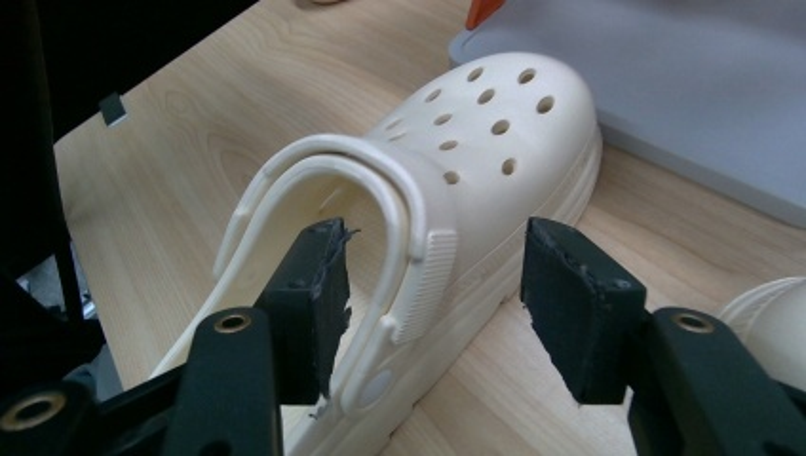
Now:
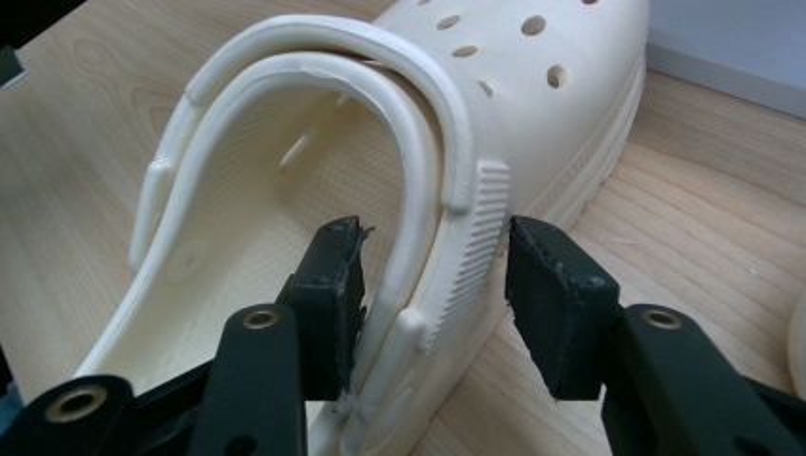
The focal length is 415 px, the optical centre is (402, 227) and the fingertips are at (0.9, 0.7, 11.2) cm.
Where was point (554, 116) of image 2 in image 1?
[503, 196]
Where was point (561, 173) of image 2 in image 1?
[514, 233]
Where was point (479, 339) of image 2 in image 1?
[454, 350]
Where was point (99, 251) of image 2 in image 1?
[177, 262]
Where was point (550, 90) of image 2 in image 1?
[503, 177]
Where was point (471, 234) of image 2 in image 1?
[424, 273]
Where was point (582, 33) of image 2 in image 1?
[534, 134]
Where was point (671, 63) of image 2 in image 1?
[631, 145]
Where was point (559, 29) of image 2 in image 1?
[518, 131]
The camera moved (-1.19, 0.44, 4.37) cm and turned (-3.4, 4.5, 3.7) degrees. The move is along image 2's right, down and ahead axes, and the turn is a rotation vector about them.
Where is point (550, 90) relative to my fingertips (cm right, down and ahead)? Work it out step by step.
Match in image 1: (503, 177)
Lens distortion: small
Without the rotation = (503, 177) rotated by (3.4, -4.5, -3.7) degrees = (466, 147)
Shift in x = 466 - 550 = -84 px
Pixels from centre = 466 - 402 = 64 px
Depth = (focal length × move right - pixels from centre × move ahead) / shift = (415 × (-1.19) - 64 × 4.37) / (-84) = (-493.85 - 279.68) / (-84) = -773.53 / (-84) = 9.2 cm
Right of the camera = (x - centre x) × depth / focal length = (550 - 402) × 9.2 / 415 = 3.3 cm
Down from the camera = (y - centre y) × depth / focal length = (90 - 227) × 9.2 / 415 = -3.0 cm
Offset = (right, down, depth) - fingertips = (3.3, -3.0, 9.2) - (0.9, 0.7, 11.2) = (2.4, -3.7, -2.0) cm
Between the fingers? no
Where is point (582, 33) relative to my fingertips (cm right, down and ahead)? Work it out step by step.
Match in image 1: (534, 134)
Lens distortion: small
Without the rotation = (534, 134) rotated by (3.4, -4.5, -3.7) degrees = (494, 103)
Shift in x = 494 - 582 = -88 px
Pixels from centre = 494 - 402 = 92 px
Depth = (focal length × move right - pixels from centre × move ahead) / shift = (415 × (-1.19) - 92 × 4.37) / (-88) = (-493.85 - 402.04) / (-88) = -895.89 / (-88) = 10.2 cm
Right of the camera = (x - centre x) × depth / focal length = (582 - 402) × 10.2 / 415 = 4.4 cm
Down from the camera = (y - centre y) × depth / focal length = (33 - 227) × 10.2 / 415 = -4.8 cm
Offset = (right, down, depth) - fingertips = (4.4, -4.8, 10.2) - (0.9, 0.7, 11.2) = (3.5, -5.5, -1.0) cm
Between the fingers? no
